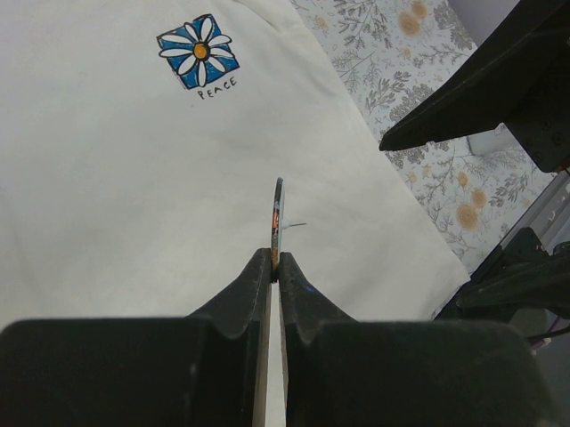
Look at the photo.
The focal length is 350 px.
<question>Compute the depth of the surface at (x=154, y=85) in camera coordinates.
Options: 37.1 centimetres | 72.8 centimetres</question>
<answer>37.1 centimetres</answer>
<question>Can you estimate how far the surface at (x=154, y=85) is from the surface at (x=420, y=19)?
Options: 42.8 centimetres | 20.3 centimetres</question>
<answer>42.8 centimetres</answer>
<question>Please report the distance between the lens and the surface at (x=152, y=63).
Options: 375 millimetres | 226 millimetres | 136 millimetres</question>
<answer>375 millimetres</answer>
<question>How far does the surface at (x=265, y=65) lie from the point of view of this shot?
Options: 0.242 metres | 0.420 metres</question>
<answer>0.420 metres</answer>
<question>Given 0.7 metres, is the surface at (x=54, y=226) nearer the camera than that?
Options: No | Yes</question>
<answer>Yes</answer>
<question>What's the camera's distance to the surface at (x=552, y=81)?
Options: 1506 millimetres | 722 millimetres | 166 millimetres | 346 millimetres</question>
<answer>166 millimetres</answer>
